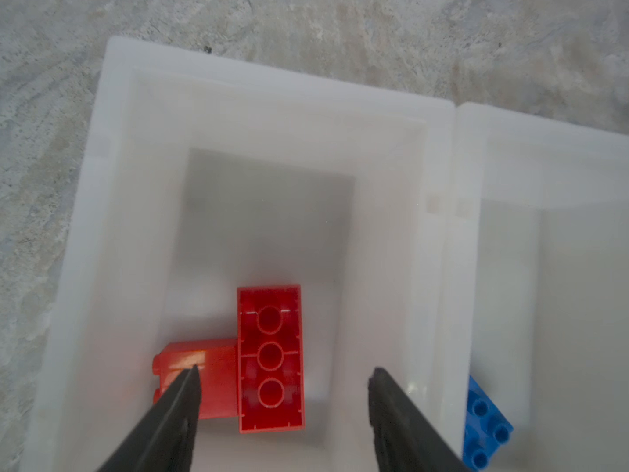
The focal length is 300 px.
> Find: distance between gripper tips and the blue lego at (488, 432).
The fingertips are 127 millimetres from the blue lego at (488, 432).
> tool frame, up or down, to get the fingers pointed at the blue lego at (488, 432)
For pointing at the blue lego at (488, 432), the required vertical shift in the gripper's frame is down.
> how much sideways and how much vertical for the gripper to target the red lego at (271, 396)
Correction is 7 millimetres left and 51 millimetres down.
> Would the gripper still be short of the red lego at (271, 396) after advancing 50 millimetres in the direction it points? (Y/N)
N
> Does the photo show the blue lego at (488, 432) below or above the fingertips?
The blue lego at (488, 432) appears below the fingertips in the photo.
